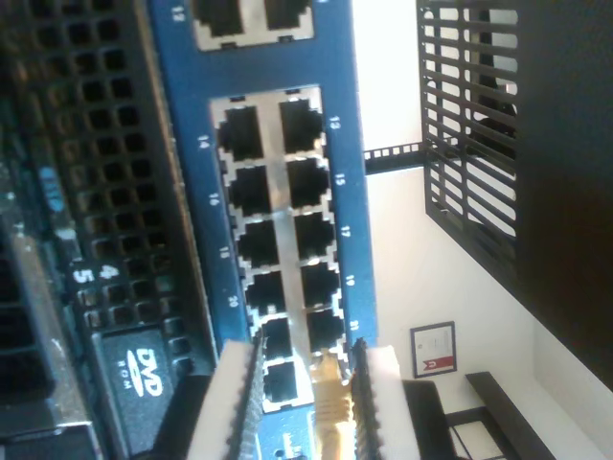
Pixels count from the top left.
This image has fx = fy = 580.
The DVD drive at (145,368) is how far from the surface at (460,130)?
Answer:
39.3 cm.
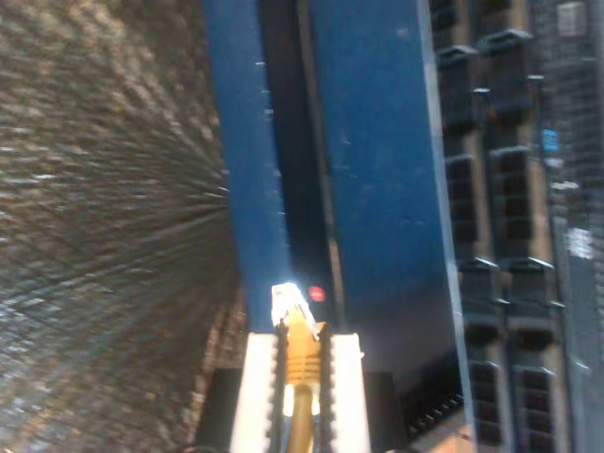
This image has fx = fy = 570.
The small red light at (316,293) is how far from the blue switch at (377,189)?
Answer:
13.4 cm.
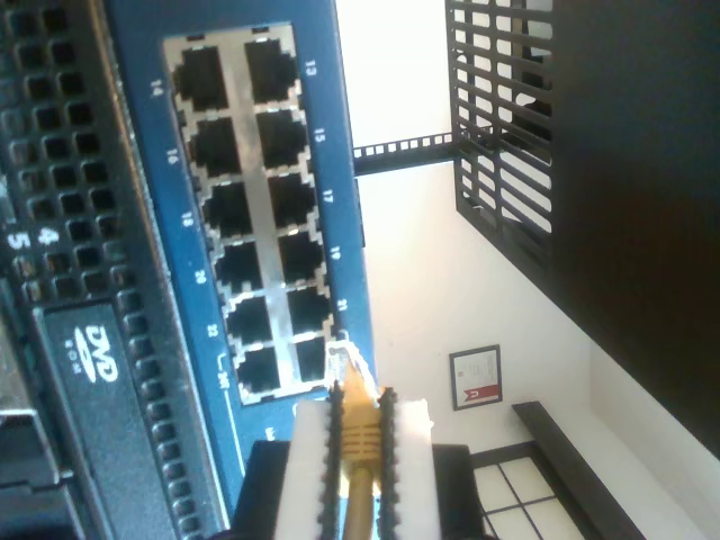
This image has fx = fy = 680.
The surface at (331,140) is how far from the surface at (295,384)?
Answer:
6.1 cm.
